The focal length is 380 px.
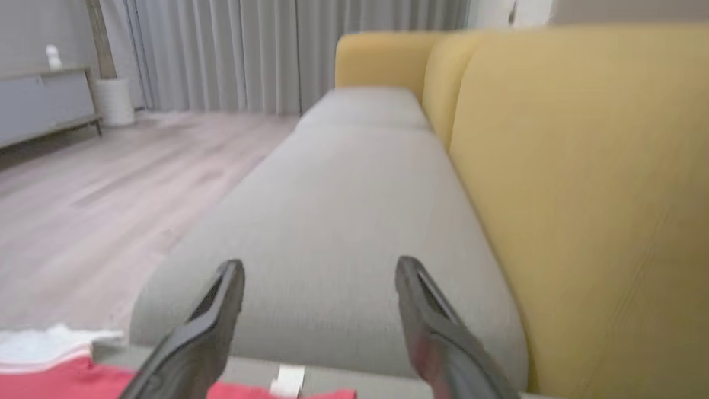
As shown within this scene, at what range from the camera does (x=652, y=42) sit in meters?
0.455

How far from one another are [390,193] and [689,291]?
1.653ft

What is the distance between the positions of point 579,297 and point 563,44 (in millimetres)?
435

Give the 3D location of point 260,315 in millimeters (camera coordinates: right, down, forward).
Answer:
(-123, 151, 467)

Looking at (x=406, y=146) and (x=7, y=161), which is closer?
(x=406, y=146)

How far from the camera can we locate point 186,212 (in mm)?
1509

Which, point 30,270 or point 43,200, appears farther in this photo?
point 43,200

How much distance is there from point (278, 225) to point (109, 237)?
101.6 cm

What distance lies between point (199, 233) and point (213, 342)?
596mm

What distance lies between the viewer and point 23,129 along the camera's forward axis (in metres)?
2.014

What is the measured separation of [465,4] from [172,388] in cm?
359.5

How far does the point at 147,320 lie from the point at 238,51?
3.364 meters

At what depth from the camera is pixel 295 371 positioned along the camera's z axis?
35.3 centimetres

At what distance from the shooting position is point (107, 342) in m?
0.366

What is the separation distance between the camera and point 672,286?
0.359 m

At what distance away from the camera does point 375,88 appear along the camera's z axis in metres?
2.507

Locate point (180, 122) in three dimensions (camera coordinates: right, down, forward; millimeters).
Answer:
(-1495, -665, 3155)

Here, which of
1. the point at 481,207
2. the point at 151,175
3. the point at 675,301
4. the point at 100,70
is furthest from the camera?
the point at 100,70

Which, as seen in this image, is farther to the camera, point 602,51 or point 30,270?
point 30,270

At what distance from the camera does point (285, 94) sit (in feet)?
11.511

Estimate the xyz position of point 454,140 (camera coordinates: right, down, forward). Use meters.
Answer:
(0.337, -0.198, 1.357)

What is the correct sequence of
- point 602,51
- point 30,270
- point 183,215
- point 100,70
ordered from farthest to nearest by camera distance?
point 100,70
point 183,215
point 30,270
point 602,51

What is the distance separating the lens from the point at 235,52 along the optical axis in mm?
3408
